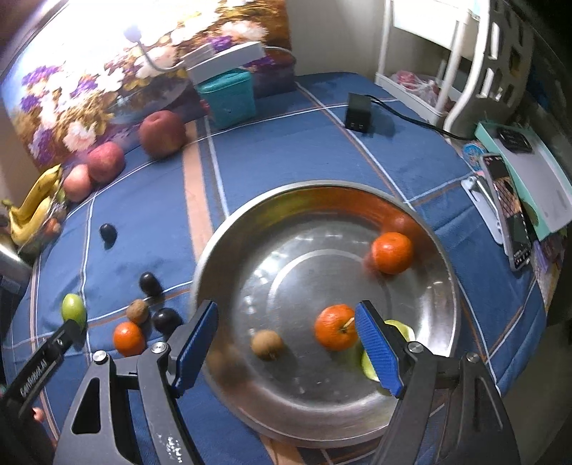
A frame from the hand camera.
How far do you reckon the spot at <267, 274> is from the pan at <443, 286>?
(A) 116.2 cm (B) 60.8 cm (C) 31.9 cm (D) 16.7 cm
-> D
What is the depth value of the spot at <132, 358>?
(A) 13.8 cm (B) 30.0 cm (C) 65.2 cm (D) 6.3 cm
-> D
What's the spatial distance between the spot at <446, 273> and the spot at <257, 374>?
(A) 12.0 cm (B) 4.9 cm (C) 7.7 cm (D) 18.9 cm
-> D
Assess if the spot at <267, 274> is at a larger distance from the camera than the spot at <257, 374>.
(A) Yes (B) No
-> A
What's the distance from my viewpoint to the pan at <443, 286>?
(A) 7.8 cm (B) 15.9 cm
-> B
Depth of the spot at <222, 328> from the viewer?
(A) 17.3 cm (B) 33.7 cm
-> A
